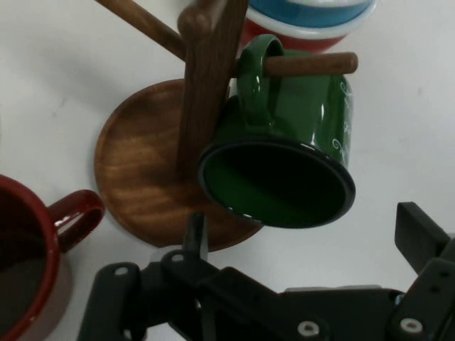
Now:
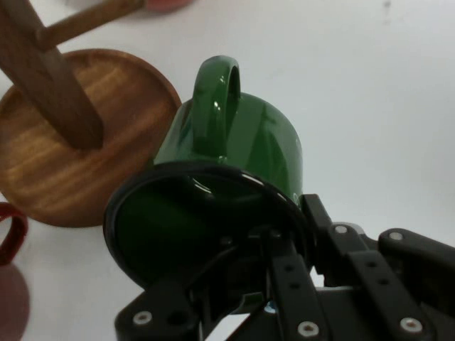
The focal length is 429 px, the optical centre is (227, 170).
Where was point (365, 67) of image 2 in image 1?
out of view
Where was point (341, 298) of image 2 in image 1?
on the gripper
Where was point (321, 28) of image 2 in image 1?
[429, 130]
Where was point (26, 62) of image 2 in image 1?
[217, 81]
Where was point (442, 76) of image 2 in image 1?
out of view
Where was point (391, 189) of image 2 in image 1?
out of view
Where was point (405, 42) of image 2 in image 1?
out of view
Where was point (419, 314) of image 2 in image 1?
on the gripper
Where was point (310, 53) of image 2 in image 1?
[414, 150]
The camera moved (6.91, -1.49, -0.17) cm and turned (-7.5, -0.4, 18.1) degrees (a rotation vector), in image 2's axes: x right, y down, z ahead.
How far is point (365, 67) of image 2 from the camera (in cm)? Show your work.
Match in image 1: out of view, so can't triangulate
Estimated depth ≈ 34.9 cm
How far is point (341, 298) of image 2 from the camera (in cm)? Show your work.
Match in image 1: it moves with the camera, so can't triangulate
Estimated depth ≈ 11.2 cm
